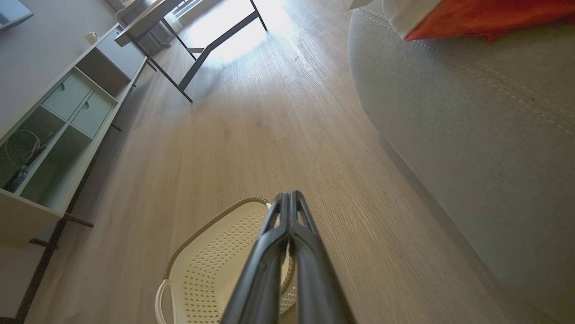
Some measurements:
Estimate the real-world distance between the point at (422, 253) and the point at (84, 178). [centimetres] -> about 199.5 centimetres
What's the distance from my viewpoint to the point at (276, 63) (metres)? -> about 1.145 metres
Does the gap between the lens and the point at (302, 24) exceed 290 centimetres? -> no
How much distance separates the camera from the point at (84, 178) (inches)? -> about 59.4 inches
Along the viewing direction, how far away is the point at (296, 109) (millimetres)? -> about 853 millimetres
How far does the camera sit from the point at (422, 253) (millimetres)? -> about 415 millimetres
